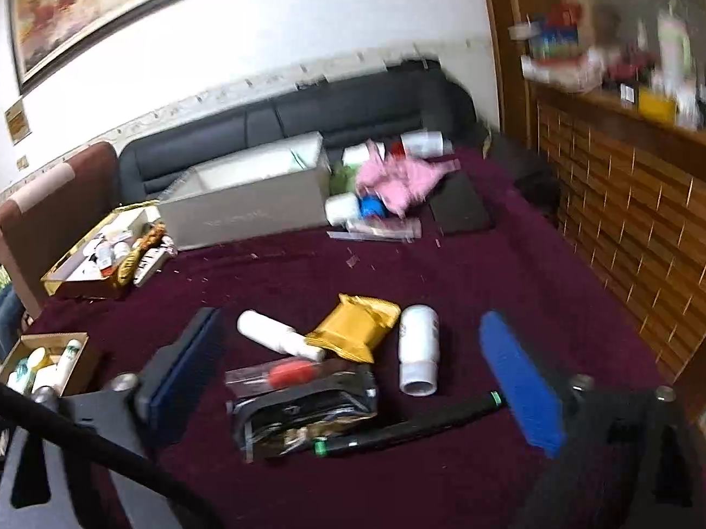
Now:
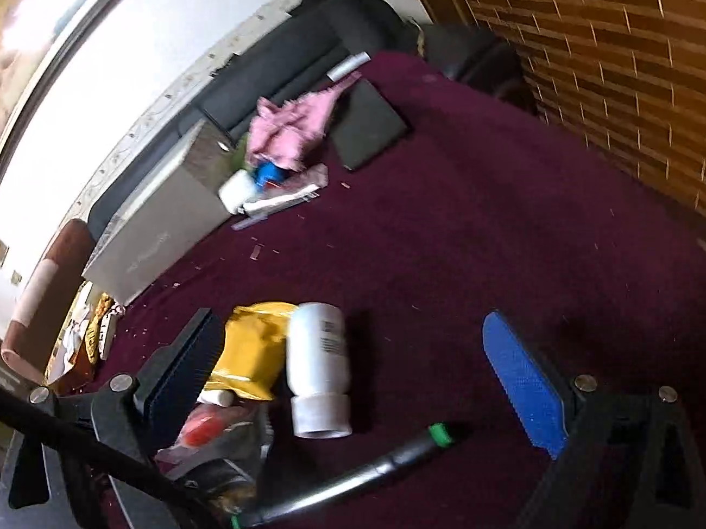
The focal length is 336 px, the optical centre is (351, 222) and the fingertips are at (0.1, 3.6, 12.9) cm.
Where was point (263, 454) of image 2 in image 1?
[370, 394]
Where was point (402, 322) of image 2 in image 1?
[473, 340]
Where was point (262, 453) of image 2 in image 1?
[369, 394]
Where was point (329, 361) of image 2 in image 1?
[435, 343]
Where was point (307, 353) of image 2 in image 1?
[421, 335]
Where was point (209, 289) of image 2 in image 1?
[297, 273]
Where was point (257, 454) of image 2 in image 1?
[364, 394]
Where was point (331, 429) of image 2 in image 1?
[429, 384]
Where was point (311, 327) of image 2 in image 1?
[425, 320]
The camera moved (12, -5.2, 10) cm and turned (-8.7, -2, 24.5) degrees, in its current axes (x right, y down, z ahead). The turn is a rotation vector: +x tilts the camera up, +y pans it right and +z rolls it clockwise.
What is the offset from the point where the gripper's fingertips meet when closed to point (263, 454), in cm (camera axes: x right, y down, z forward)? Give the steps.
Match in image 1: (370, 394)
Lens distortion: too large to triangulate
Depth ≈ 15.3 cm
Right of the camera ≈ -5.0 cm
Down from the camera ≈ 13.3 cm
From the fingertips = (right, down, depth) - fingertips = (-5.0, 13.3, 15.3) - (0.1, 3.6, 12.9) = (-5.1, 9.7, 2.4) cm
Between the fingers? no
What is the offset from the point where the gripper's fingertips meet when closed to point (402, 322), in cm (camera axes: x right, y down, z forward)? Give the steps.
Match in image 1: (473, 340)
Lens distortion: too large to triangulate
Depth ≈ 19.3 cm
Right of the camera ≈ 3.0 cm
Down from the camera ≈ 6.0 cm
From the fingertips = (right, down, depth) - fingertips = (3.0, 6.0, 19.3) - (0.1, 3.6, 12.9) = (2.9, 2.4, 6.4) cm
Between the fingers? no
